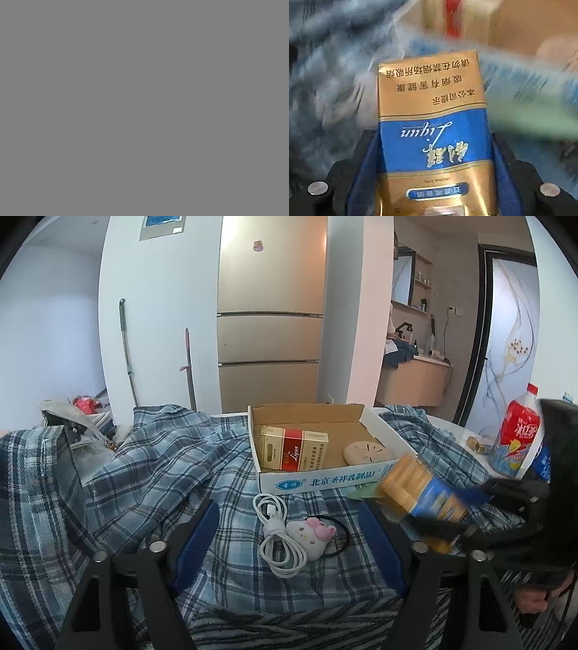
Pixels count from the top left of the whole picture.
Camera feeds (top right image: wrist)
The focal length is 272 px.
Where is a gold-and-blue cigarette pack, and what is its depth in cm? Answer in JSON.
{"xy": [435, 148], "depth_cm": 11.0}
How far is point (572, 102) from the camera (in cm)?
20.9
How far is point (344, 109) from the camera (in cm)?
20.6
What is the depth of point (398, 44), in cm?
28.5
